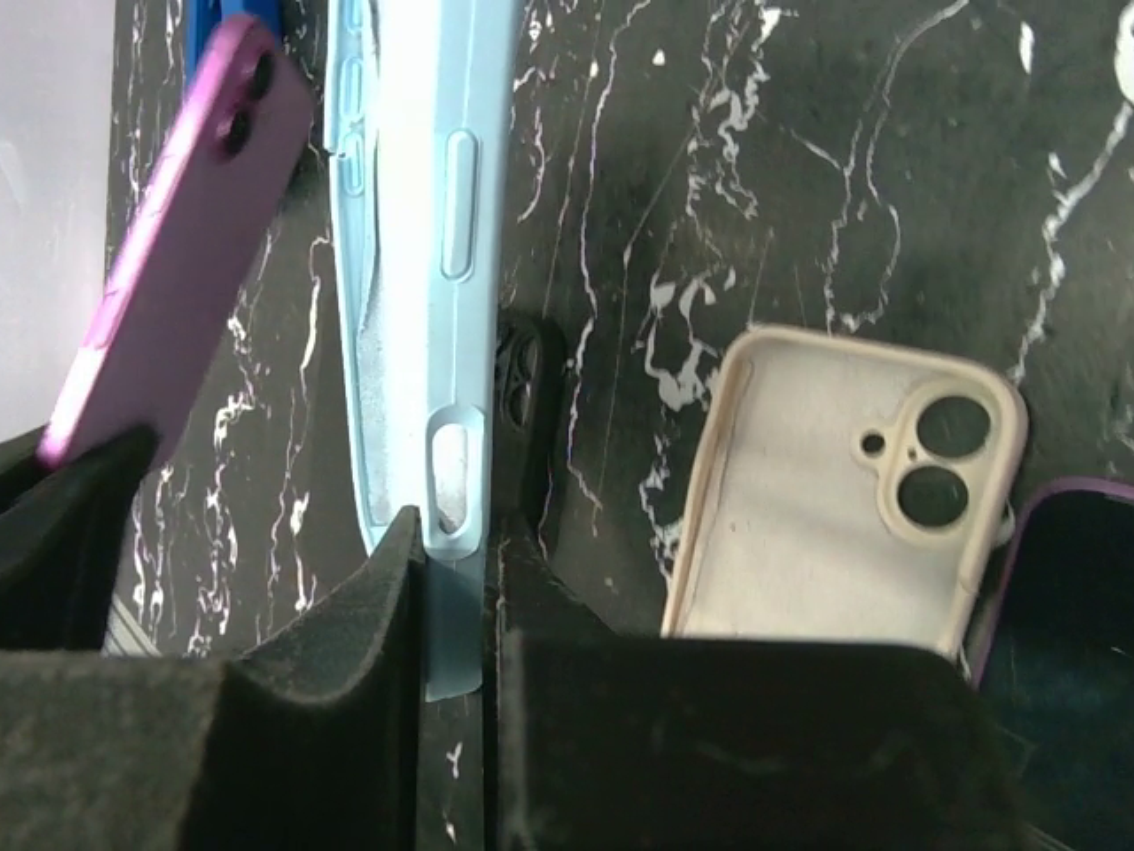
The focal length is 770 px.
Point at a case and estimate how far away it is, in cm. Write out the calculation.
Position in the image: (812, 562)
Endpoints: (693, 473), (994, 531)
Apparent size = sqrt((994 - 693)**2 + (531 - 473)**2) = 307 px
True size ~ 7.7 cm
Depth = focal length * true size / apparent size = 770 * 7.7 / 307 = 19.3 cm
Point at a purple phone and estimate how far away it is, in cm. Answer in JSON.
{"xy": [238, 137], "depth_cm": 22.0}
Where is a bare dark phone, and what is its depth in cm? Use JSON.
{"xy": [1118, 660], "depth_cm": 15.9}
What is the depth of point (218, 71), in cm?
20.6
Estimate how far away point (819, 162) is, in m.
0.204
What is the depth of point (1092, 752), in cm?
16.4
